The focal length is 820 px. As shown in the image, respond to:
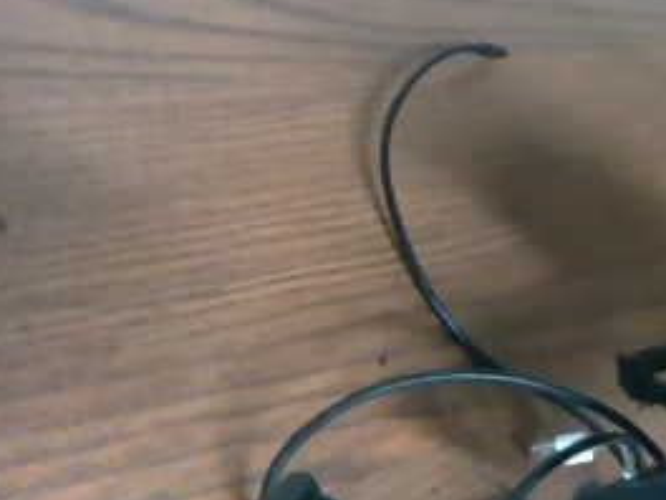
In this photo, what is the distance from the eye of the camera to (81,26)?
0.374 m

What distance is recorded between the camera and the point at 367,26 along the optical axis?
0.442 meters

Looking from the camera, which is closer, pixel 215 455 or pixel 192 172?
pixel 215 455

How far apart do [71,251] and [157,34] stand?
11.3 cm

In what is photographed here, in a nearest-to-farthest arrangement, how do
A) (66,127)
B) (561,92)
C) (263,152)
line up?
(66,127) → (263,152) → (561,92)

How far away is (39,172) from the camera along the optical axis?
342mm

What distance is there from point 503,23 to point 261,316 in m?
0.251

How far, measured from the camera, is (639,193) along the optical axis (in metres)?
0.477

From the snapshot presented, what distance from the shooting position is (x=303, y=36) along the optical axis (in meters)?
0.421

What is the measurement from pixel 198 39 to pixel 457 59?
5.74 inches

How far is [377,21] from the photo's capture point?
1.464 ft

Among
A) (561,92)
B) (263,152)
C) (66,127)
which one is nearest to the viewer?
(66,127)

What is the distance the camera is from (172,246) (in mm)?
349

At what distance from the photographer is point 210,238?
0.357 m

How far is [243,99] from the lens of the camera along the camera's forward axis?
39.1 cm

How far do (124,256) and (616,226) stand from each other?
0.269 metres

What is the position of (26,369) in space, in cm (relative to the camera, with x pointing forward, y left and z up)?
(31.1, 10.2, -4.1)

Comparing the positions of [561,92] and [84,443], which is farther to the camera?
[561,92]

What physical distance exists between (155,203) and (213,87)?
0.066 meters

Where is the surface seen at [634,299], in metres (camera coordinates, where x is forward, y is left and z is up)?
(0.439, -0.169, -0.028)

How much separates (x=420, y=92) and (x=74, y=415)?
232 mm

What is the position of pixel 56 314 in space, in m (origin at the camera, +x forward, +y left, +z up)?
(0.322, 0.096, -0.023)

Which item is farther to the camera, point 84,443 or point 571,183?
point 571,183
